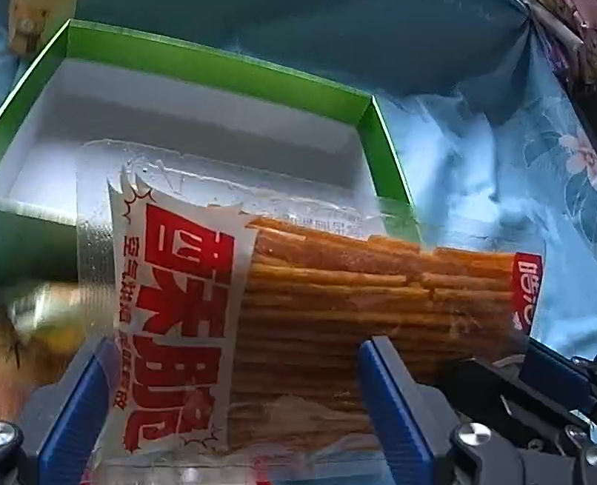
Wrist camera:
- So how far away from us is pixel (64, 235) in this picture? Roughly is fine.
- 0.20 m
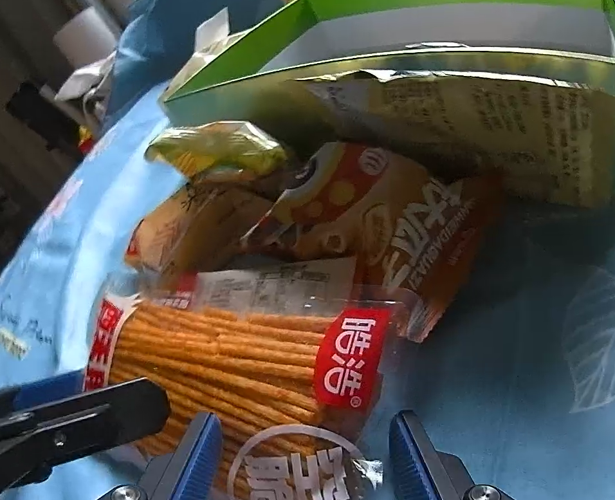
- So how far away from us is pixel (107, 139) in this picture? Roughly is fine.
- 0.52 m
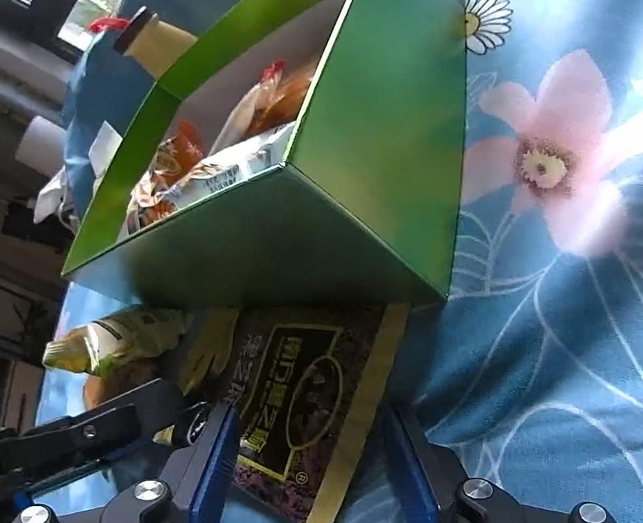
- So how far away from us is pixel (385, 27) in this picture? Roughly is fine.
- 0.11 m
